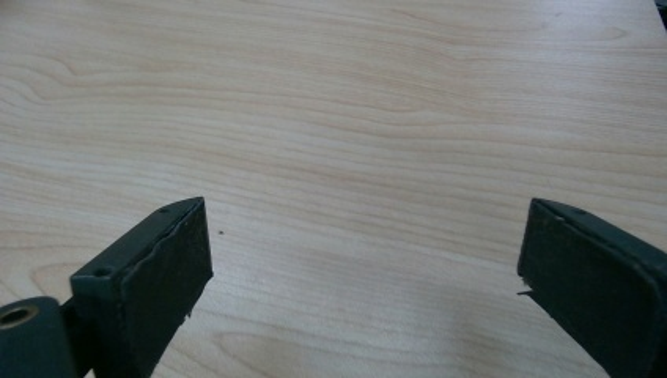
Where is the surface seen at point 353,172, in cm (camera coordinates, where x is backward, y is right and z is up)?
(-15.8, 0.9, 0.7)

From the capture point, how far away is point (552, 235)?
0.079 meters

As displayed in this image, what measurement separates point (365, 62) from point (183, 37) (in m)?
0.129

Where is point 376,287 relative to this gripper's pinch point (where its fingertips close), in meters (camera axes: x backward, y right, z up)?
(-0.016, 0.008, -0.030)

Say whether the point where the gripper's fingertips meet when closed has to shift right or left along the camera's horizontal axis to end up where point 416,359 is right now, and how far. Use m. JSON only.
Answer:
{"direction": "right", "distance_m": 0.019}

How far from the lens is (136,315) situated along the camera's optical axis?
0.061 m

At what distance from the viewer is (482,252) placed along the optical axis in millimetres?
132

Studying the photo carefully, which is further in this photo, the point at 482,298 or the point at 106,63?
the point at 106,63

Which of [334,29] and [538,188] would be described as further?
[334,29]

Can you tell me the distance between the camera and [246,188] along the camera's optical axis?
0.518 ft

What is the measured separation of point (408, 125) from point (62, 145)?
18.4 cm

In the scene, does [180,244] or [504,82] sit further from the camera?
[504,82]

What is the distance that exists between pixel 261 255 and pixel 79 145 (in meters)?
0.126

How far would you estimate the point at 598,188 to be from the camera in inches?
5.67

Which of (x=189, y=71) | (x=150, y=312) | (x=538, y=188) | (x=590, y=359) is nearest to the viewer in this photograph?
(x=150, y=312)

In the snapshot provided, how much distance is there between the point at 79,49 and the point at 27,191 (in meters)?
0.123

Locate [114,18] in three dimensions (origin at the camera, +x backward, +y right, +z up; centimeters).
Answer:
(-25.5, -16.5, 12.8)

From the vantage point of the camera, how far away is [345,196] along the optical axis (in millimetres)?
151

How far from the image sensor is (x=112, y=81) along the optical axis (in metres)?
0.212

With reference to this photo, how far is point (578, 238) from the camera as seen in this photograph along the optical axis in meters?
0.072

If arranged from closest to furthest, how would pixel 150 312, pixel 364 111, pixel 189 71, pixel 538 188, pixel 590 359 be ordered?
pixel 150 312
pixel 590 359
pixel 538 188
pixel 364 111
pixel 189 71

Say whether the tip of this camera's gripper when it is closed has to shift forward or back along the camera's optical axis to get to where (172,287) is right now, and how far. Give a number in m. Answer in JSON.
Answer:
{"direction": "back", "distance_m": 0.039}

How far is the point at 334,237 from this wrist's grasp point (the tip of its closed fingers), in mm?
33

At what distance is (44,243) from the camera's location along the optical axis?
0.489 ft

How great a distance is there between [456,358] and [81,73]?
265 mm

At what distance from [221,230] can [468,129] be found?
125 mm

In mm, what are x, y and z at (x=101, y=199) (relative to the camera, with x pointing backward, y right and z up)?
(-161, -109, -5)
